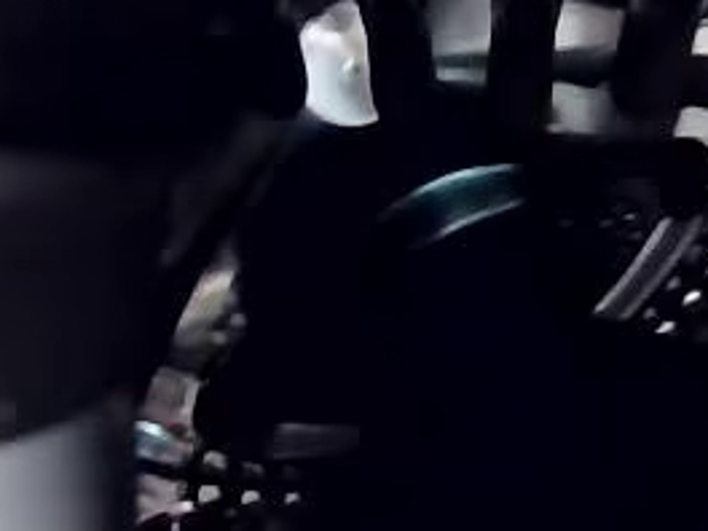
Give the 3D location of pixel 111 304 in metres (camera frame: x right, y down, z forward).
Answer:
(-0.022, 0.004, 0.085)

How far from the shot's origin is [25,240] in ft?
0.245

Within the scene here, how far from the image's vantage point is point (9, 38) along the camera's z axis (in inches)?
2.51

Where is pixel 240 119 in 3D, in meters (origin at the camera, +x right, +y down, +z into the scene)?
(-0.010, -0.013, 0.081)

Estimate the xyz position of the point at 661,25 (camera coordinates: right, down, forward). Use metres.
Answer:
(0.049, -0.039, 0.129)

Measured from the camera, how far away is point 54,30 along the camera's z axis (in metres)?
0.065

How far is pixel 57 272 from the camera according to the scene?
0.078 meters

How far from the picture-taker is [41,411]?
0.089 m

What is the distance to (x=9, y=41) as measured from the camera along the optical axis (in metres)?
0.064

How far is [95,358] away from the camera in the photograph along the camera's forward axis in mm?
88

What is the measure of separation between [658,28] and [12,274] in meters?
0.101

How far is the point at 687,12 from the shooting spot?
0.125m

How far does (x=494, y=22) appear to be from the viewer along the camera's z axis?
15.2 centimetres
